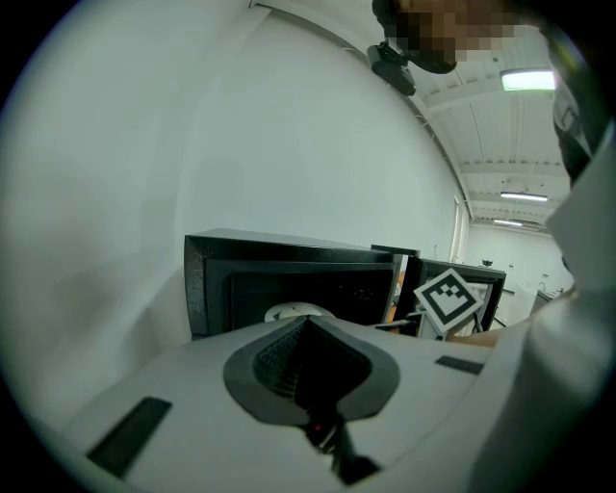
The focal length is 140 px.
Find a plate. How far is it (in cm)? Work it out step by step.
Pixel: (295, 311)
Edge pixels: (266, 313), (325, 308)
Size in pixels = √((325 − 266)² + (313 − 308)²) = 59 px
True size ≈ 13.4 cm
Distance from the camera = focal length × true size ÷ size in pixels = 140 × 13.4 ÷ 59 = 31.8 cm
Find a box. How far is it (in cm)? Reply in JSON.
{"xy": [288, 280], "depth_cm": 51.2}
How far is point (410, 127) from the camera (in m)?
1.12
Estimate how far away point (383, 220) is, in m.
1.01
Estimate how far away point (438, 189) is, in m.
1.58
